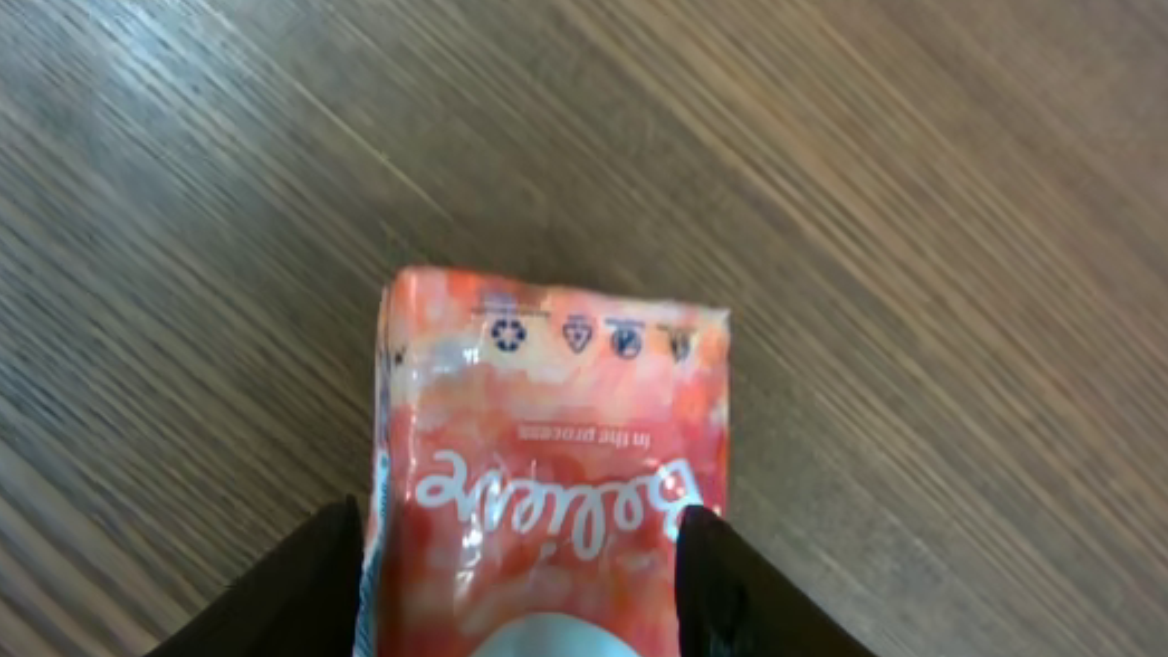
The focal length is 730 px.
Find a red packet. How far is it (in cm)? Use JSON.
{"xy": [548, 456], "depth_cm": 9.4}
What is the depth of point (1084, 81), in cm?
16.4
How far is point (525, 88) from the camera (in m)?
0.137
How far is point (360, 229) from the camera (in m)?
0.128
